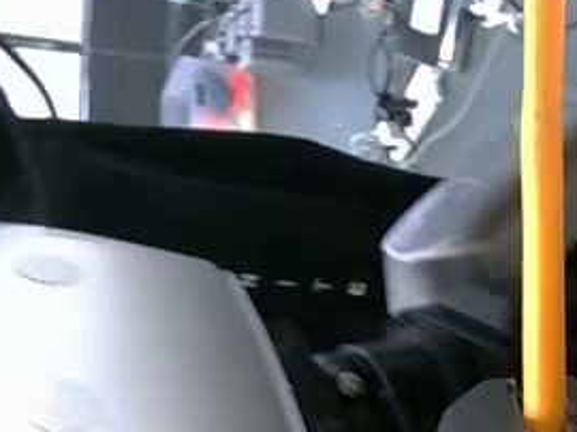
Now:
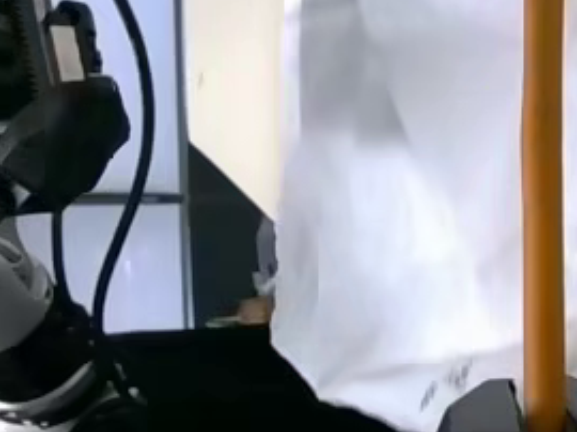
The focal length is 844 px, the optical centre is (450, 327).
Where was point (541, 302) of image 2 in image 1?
moved
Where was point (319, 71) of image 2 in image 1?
out of view
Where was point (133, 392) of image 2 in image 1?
out of view
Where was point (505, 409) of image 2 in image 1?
on the gripper
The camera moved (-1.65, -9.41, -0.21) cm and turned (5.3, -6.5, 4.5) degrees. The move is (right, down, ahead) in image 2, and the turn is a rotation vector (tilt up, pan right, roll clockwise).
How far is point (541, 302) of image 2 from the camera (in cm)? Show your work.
Match in image 1: it moved, so can't triangulate
Depth by eye: about 8.0 cm
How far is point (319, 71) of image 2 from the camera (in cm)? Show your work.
Match in image 1: out of view, so can't triangulate
Depth by eye: about 28.9 cm
